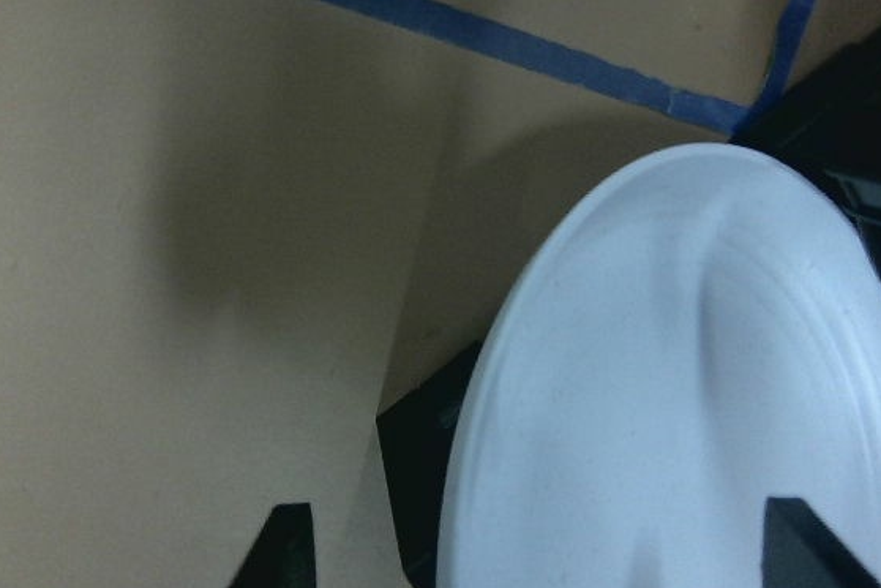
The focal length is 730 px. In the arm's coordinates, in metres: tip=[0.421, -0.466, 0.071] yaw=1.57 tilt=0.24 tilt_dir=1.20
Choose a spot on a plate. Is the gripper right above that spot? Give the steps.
Plate: pixel (701, 354)
Where the gripper would land: (524, 501)
Gap right in the picture: about 0.062 m
Gap up in the picture: about 0.018 m
Picture right, in the arm's axes = (cos(yaw), sin(yaw)) = (cos(1.57), sin(1.57)) = (0.001, 1.000)
Picture up, in the arm's axes = (-sin(yaw), cos(yaw)) = (-1.000, 0.001)
Move = gap right * picture right + gap up * picture up = 0.062 * (0.001, 1.000) + 0.018 * (-1.000, 0.001) = (-0.018, 0.062) m
Goal = tip + move = (0.421, -0.466) + (-0.018, 0.062) = (0.403, -0.404) m
Length of the move = sqrt((-0.018)^2 + 0.062^2) = 0.065 m
Lined up (within 0.02 m)? 0.065 >= 0.02, so no
